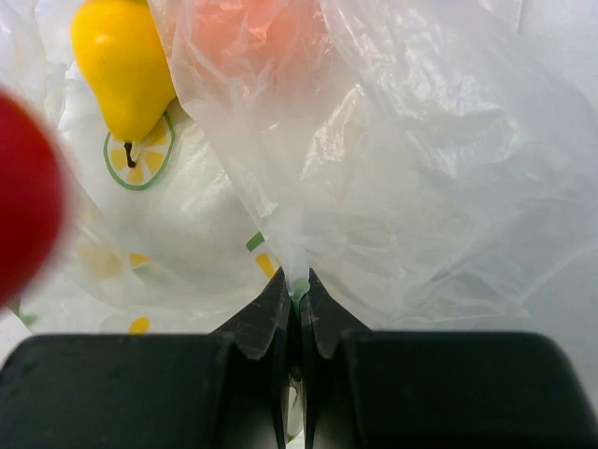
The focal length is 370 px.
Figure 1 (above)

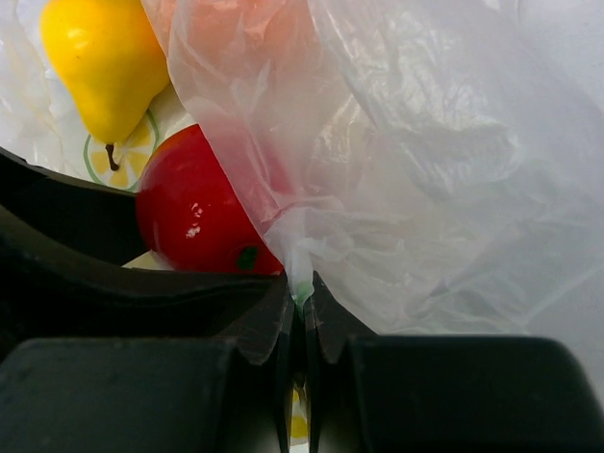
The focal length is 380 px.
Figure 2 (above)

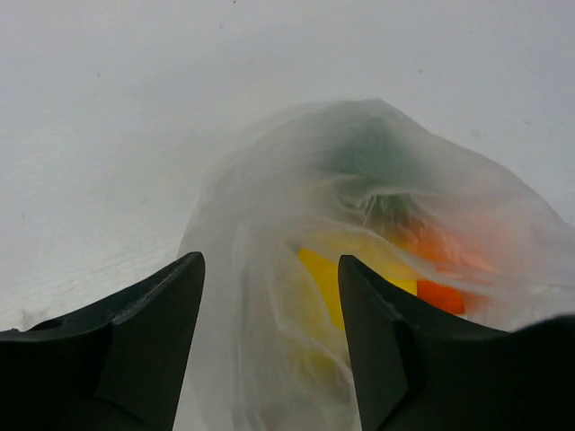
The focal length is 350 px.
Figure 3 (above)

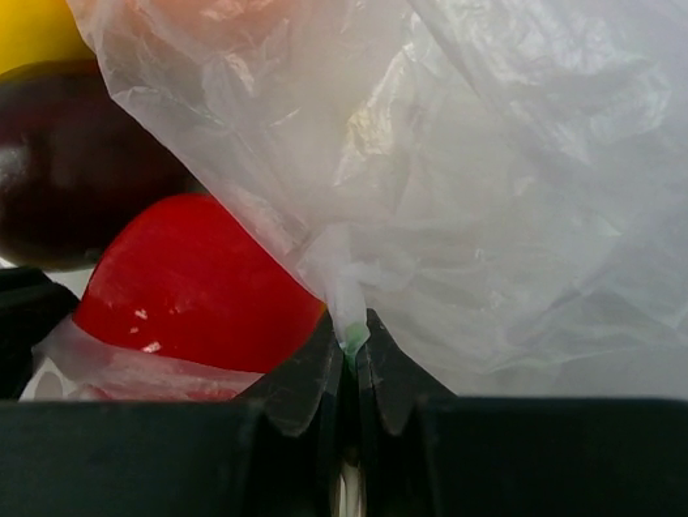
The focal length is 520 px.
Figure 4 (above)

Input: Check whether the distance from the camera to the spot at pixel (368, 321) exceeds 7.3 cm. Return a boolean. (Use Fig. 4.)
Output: True
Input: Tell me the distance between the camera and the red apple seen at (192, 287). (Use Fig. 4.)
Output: Approximately 14.5 cm
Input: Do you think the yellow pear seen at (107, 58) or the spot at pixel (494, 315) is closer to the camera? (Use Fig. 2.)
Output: The spot at pixel (494, 315)
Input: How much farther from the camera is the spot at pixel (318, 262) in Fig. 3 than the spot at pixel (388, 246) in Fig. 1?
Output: 4.5 cm
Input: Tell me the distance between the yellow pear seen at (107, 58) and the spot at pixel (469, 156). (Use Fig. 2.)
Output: Approximately 19.6 cm
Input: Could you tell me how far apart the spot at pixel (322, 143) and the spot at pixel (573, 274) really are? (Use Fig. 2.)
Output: Approximately 12.9 cm
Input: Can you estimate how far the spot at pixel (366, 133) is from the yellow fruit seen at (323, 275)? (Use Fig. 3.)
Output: Approximately 12.2 cm
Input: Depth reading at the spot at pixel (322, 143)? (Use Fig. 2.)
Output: Approximately 20.1 cm
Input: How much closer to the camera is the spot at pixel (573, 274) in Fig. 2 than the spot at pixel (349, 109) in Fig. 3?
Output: 13.0 cm
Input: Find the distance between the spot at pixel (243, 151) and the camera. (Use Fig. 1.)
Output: Approximately 22.8 cm
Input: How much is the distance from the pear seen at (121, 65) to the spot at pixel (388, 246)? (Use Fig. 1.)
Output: Approximately 18.6 cm
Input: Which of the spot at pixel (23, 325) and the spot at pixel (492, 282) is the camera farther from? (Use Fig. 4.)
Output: The spot at pixel (492, 282)
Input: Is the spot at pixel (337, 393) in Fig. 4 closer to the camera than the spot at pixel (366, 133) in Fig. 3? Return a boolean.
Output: True
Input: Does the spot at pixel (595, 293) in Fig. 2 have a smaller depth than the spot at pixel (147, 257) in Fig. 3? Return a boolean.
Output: True
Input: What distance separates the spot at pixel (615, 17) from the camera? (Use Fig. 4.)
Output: Approximately 16.2 cm
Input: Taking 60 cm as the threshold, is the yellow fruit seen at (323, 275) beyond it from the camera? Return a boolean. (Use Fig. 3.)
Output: False
